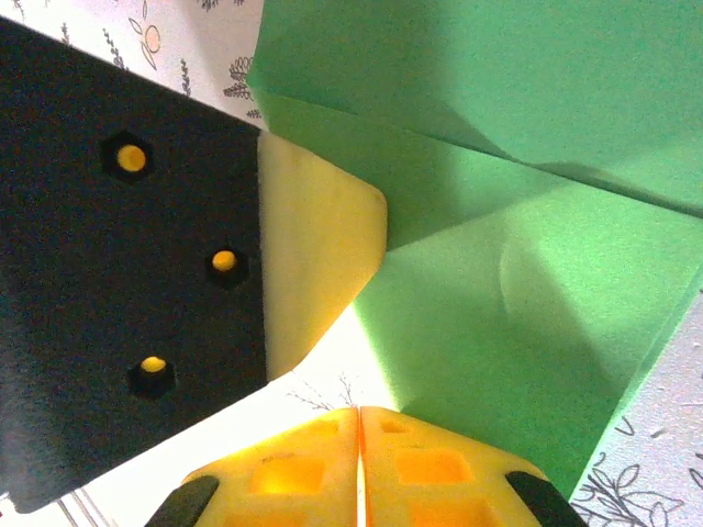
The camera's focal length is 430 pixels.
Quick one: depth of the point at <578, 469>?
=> roughly 7.7 centimetres
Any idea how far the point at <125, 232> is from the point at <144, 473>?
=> roughly 18.8 centimetres
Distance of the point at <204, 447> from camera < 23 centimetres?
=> yes
